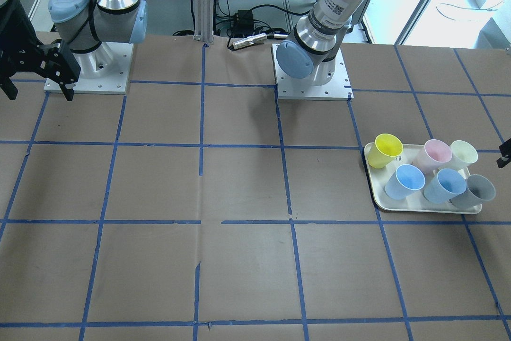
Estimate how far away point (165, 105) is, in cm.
103.8
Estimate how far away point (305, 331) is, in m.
0.74
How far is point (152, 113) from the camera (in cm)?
102.7
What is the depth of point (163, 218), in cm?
85.5
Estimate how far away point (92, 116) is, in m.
1.00
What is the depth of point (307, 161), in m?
0.96
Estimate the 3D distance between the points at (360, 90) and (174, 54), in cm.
64.8
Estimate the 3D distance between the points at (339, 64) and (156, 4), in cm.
170.6
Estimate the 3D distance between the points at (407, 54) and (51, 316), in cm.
138.3
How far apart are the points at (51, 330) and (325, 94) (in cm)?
99.6
